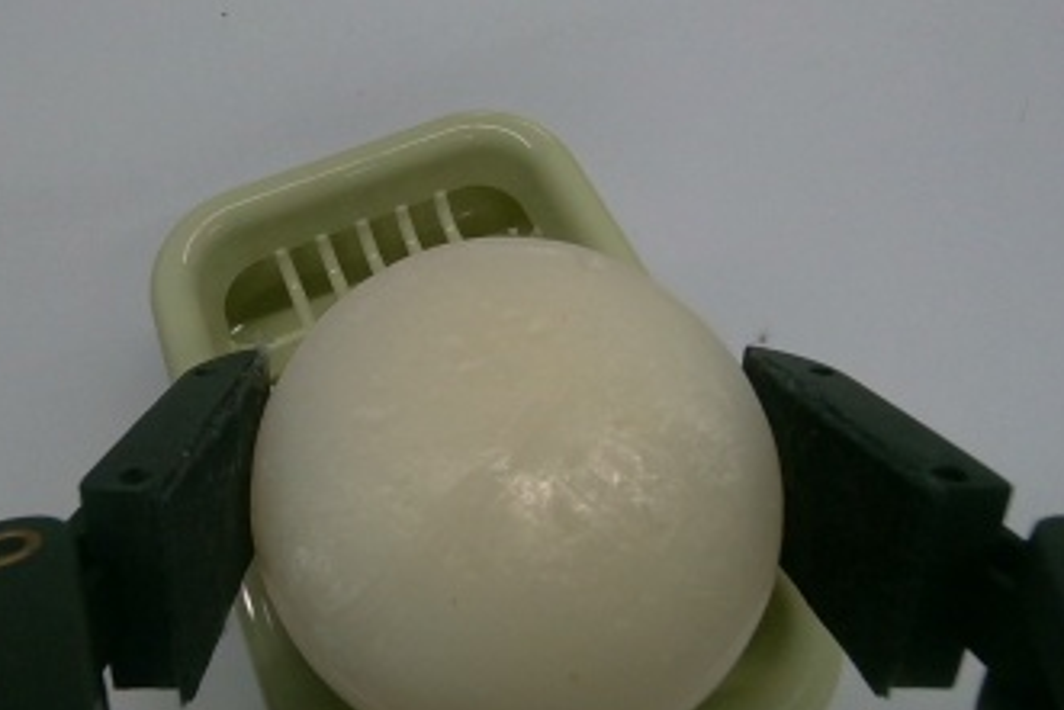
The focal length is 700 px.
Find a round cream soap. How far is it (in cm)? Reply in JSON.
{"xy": [519, 483], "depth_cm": 7.3}
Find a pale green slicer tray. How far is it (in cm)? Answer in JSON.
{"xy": [470, 178], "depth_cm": 14.4}
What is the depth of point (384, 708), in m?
0.072
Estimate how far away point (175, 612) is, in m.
0.068
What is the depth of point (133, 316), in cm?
16.0
